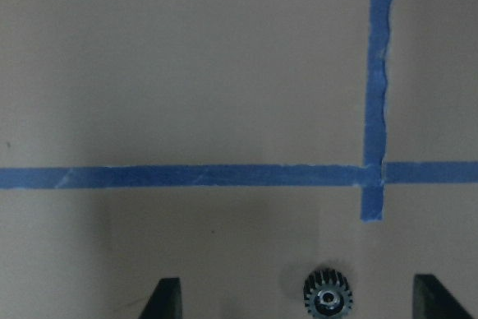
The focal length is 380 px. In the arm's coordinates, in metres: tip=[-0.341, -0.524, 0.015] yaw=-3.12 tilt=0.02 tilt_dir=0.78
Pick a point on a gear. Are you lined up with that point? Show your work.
Gear: pixel (328, 297)
Spot straight below the gripper: (292, 265)
Gap right in the image ~ 0.016 m
Gap up in the image ~ -0.013 m
Image right, in the arm's axes = (cos(yaw), sin(yaw)) = (cos(-3.12), sin(-3.12)) = (-1.000, -0.022)
Image up, in the arm's axes = (-sin(yaw), cos(yaw)) = (0.022, -1.000)
Move = gap right * image right + gap up * image up = 0.016 * (-1.000, -0.022) + (-0.013) * (0.022, -1.000) = (-0.016, 0.013) m
New position = tip + move = (-0.341, -0.524) + (-0.016, 0.013) = (-0.357, -0.511) m
Distance to move = sqrt((-0.016)**2 + 0.013**2) = 0.021 m
Lined up (within 0.02 m)? 0.021 >= 0.02, so no
